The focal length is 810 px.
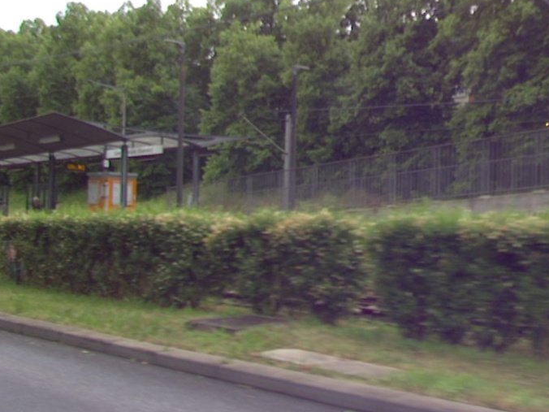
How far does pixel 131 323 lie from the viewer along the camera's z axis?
10.2 meters

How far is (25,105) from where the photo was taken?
3258 inches

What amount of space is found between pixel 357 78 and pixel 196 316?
39532 mm

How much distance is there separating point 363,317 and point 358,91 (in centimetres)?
3887

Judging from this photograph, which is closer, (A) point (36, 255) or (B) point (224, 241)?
(B) point (224, 241)

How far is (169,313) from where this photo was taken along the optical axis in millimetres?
10733

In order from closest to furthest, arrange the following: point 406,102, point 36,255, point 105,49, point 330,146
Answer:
point 36,255, point 406,102, point 330,146, point 105,49

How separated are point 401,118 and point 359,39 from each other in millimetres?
8222

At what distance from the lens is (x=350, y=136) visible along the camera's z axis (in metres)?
50.7

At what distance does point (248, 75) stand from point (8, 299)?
45.7 m

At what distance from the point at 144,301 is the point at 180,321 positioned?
2713 mm

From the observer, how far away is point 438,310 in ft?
25.9

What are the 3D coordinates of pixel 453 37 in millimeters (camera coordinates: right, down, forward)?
(9854, -9011, 43680)

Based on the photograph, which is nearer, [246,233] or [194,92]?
[246,233]

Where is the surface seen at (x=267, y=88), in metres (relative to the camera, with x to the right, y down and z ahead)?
(-0.38, -7.89, 56.57)

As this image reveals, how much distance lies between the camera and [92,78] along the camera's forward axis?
237 ft

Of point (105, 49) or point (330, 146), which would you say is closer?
point (330, 146)

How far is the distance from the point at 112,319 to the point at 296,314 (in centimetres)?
223

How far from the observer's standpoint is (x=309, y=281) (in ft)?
32.1

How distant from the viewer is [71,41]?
268 feet

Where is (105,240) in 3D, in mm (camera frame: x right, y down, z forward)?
(-2631, 546, 13557)

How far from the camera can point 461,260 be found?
776 centimetres

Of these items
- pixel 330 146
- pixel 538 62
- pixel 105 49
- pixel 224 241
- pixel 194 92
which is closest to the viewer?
pixel 224 241
